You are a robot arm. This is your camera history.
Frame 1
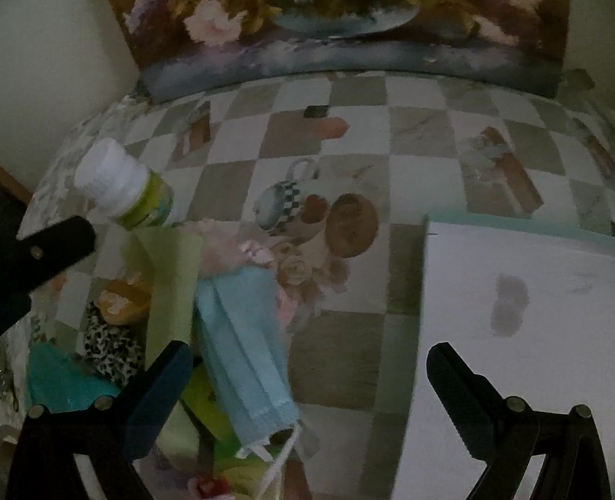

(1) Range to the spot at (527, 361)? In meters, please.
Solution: 0.140
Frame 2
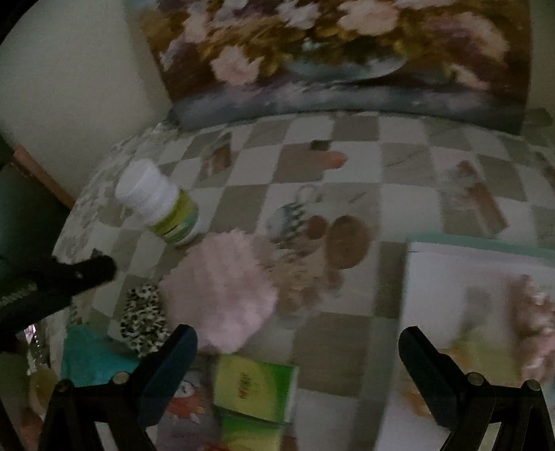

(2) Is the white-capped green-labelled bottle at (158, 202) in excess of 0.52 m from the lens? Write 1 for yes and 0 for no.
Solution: 0
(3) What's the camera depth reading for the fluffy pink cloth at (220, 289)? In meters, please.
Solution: 0.192
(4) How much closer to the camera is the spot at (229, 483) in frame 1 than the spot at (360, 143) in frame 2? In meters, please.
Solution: 0.139
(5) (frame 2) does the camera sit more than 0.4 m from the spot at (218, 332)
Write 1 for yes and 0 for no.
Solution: 0
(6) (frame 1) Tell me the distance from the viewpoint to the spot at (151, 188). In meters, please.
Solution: 0.213
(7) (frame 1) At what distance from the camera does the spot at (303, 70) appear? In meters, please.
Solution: 0.303
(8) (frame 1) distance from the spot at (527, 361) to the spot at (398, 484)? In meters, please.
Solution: 0.121
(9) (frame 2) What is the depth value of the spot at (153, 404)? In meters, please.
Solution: 0.059
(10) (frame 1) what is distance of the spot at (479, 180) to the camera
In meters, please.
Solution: 0.200
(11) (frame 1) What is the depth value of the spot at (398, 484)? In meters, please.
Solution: 0.130
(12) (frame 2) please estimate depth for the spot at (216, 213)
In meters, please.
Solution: 0.284
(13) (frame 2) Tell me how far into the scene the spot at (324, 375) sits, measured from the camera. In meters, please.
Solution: 0.159
